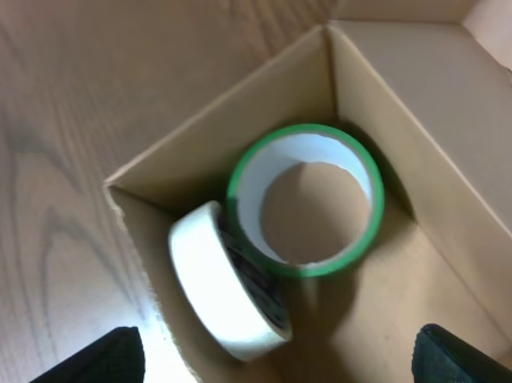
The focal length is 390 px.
To fit around the green tape roll at (x=306, y=142), the fingers should spread 9 cm.
In camera coordinates, the green tape roll at (x=306, y=142) has a depth of 24 cm.
